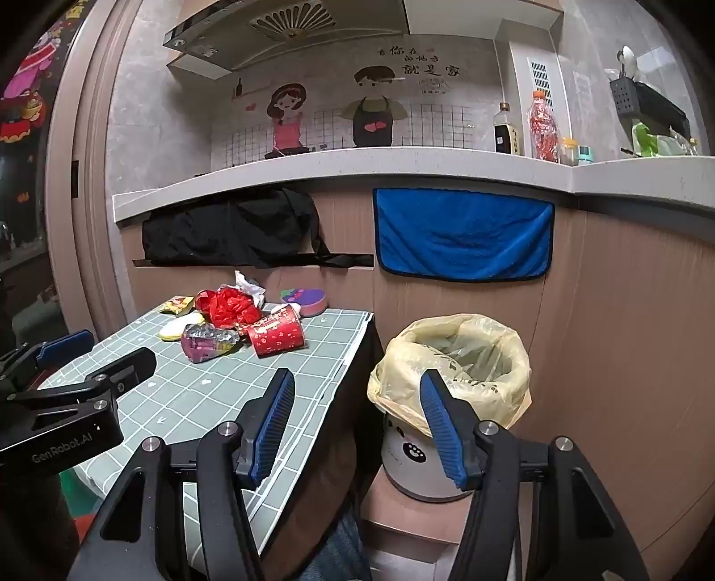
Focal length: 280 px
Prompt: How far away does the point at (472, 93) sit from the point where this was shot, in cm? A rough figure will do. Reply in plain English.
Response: The depth of the point at (472, 93) is 78 centimetres.

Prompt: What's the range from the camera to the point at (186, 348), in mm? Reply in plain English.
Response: The point at (186, 348) lies at roughly 390 millimetres from the camera.

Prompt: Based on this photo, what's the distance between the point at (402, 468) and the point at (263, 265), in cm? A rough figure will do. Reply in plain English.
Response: The estimated distance from the point at (263, 265) to the point at (402, 468) is 52 centimetres.

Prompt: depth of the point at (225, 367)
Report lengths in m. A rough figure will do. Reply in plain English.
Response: The point at (225, 367) is at a depth of 0.40 metres.

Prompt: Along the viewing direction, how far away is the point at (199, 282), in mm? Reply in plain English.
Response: Relative to the camera, the point at (199, 282) sits at a depth of 698 millimetres.

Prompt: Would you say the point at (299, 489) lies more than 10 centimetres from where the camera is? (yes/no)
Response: yes

